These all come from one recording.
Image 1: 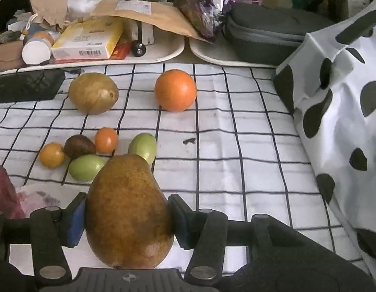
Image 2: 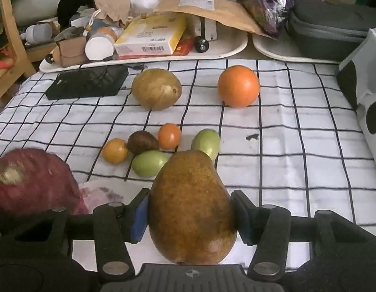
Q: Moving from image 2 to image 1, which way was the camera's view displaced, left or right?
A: right
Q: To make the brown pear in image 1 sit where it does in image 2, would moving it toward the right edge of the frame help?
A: yes
